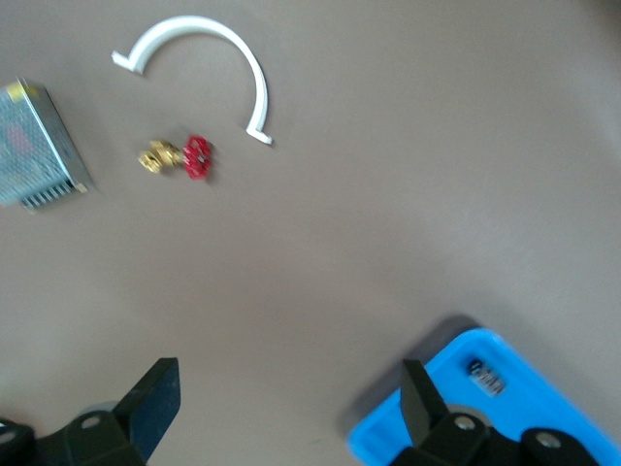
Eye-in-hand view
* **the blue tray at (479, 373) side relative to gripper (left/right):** Right.
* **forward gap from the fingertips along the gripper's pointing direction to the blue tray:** 33.0 cm.
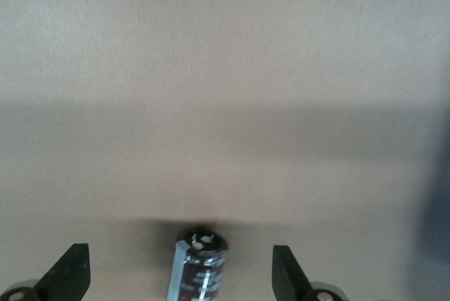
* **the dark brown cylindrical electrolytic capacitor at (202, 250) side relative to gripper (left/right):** Right.
